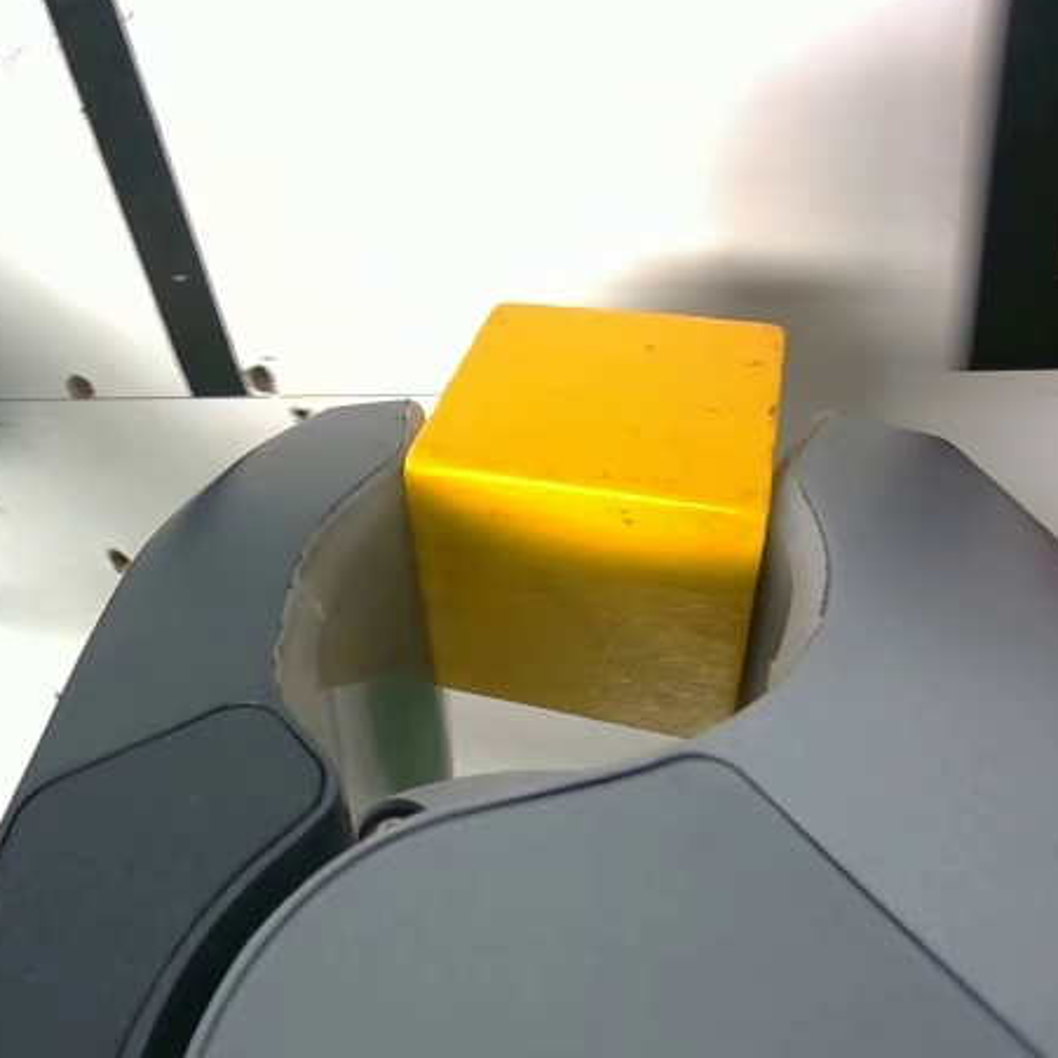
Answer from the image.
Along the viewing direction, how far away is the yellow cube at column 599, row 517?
9.7 cm

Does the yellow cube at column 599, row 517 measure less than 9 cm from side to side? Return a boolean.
True

